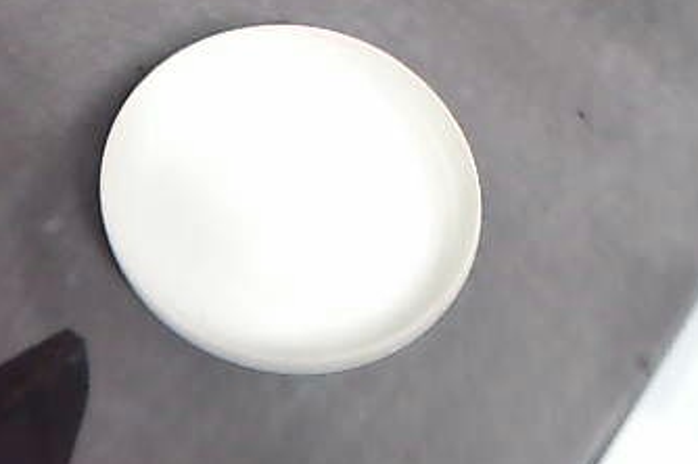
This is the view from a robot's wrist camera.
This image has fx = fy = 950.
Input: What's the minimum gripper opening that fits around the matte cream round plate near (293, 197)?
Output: 20.4 centimeters
